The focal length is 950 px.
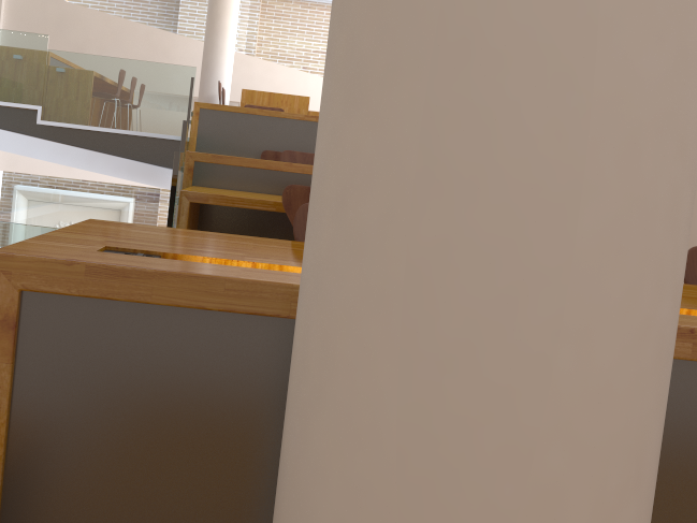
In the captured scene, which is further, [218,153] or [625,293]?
[218,153]

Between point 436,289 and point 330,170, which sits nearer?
point 436,289

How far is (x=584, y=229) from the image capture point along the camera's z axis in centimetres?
91

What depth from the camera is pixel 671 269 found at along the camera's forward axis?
0.98 meters

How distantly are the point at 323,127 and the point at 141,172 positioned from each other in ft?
31.3

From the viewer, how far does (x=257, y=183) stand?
16.6 ft

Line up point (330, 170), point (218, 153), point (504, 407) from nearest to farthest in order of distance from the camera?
1. point (504, 407)
2. point (330, 170)
3. point (218, 153)

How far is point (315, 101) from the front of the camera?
1477cm

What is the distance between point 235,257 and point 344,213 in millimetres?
655

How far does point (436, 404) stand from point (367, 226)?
0.61 feet

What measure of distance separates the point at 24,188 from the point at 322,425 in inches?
580

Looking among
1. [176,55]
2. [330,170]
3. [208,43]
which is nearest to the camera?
[330,170]

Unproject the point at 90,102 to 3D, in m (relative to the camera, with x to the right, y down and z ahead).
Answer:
(-2.79, -1.72, 10.15)

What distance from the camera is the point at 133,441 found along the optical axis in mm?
1356

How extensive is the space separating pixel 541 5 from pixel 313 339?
41 cm

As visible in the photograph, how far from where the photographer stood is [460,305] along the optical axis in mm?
913

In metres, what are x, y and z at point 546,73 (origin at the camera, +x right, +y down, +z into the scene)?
(0.18, -0.17, 0.89)

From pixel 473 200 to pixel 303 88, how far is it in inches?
555

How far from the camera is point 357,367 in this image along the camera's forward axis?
0.97 metres

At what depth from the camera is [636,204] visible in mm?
925

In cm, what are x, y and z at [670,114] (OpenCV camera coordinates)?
(31, -14, 94)

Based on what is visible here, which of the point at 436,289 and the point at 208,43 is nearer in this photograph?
the point at 436,289

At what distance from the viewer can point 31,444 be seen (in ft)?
4.41
